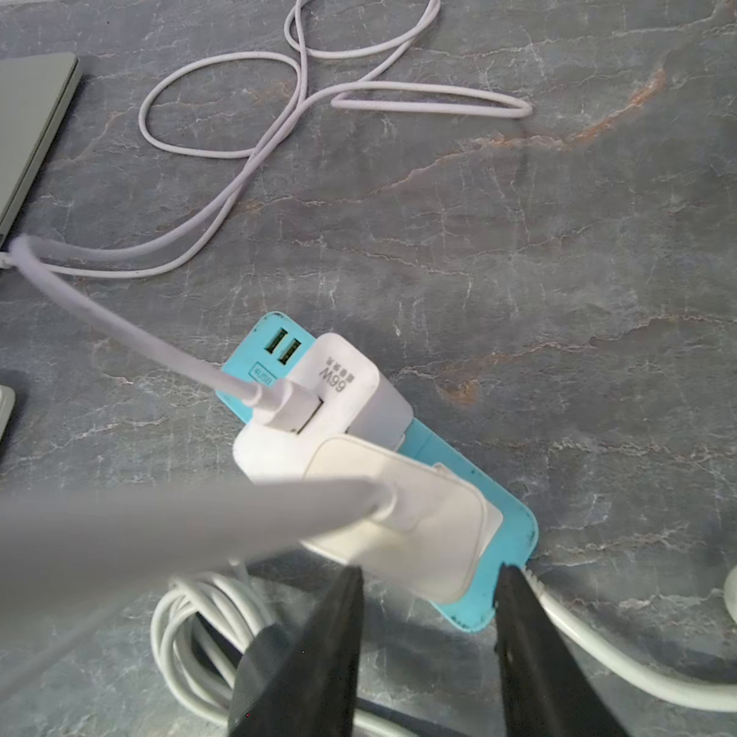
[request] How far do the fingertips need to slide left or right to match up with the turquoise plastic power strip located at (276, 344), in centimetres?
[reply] 7 centimetres to the left
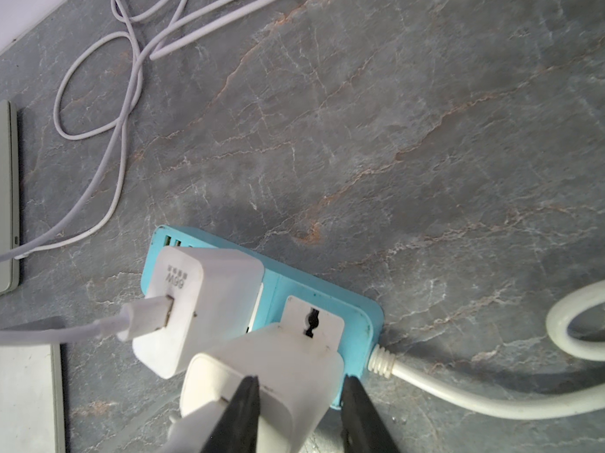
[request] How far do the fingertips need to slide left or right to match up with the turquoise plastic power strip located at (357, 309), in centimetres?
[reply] 3 centimetres to the right
